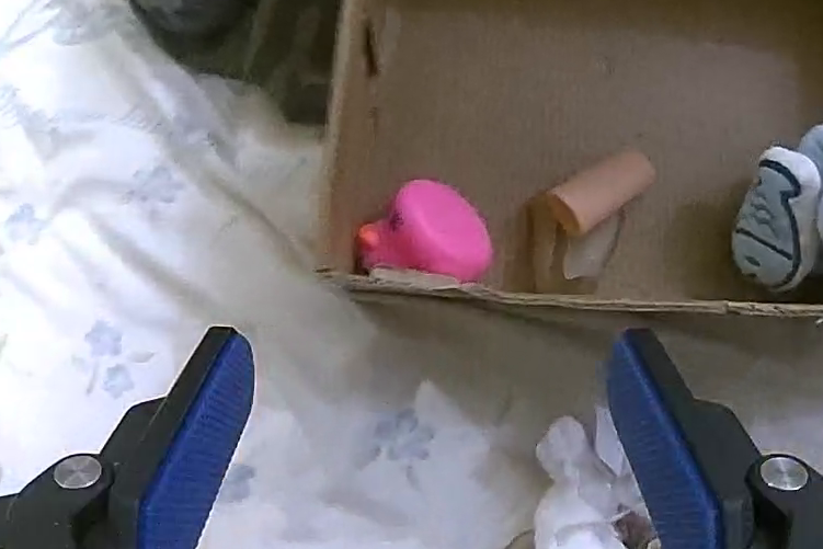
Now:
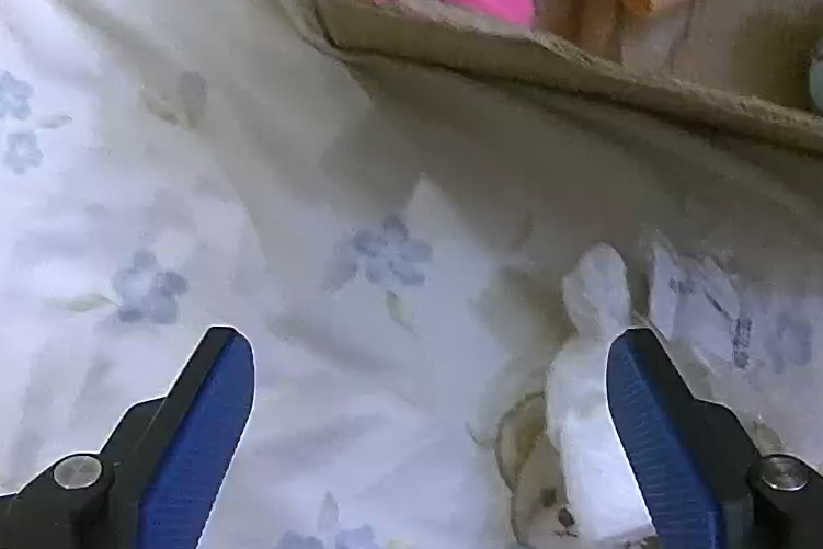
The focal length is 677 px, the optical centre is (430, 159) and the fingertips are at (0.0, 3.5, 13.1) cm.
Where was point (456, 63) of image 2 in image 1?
[439, 294]
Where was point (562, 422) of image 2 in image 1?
out of view
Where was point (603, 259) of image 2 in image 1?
[566, 426]
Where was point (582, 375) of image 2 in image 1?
[558, 514]
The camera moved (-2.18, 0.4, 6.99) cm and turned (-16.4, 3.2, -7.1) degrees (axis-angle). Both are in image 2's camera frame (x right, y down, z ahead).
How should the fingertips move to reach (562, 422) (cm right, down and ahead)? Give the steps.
Same point in image 1: out of view, so can't triangulate
Estimated depth ≈ 17.2 cm
Right of the camera ≈ 3.6 cm
Down from the camera ≈ 7.1 cm
From the fingertips = (right, down, depth) - fingertips = (3.6, 7.1, 17.2) - (0.0, 3.5, 13.1) = (3.6, 3.6, 4.1) cm
Between the fingers? no
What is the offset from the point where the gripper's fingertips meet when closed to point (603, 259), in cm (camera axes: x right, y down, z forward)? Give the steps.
Same point in image 1: (566, 426)
Lens distortion: large, but it has little effect on this depth
With the camera's turn undone = (566, 426) rotated by (16.4, -3.2, 7.1) degrees = (499, 230)
Parallax in x = 499 - 603 = -104 px
Pixels from centre = 499 - 430 = 69 px
Depth = (focal length × move right - pixels from centre × move ahead) / parallax = (677 × (-2.18) - 69 × 6.99) / (-104) = (-1475.86 - 482.31) / (-104) = -1958.17 / (-104) = 18.8 cm
Right of the camera ≈ 5.0 cm
Down from the camera ≈ 2.8 cm
From the fingertips = (right, down, depth) - fingertips = (5.0, 2.8, 18.8) - (0.0, 3.5, 13.1) = (5.0, -0.7, 5.7) cm
Between the fingers? no
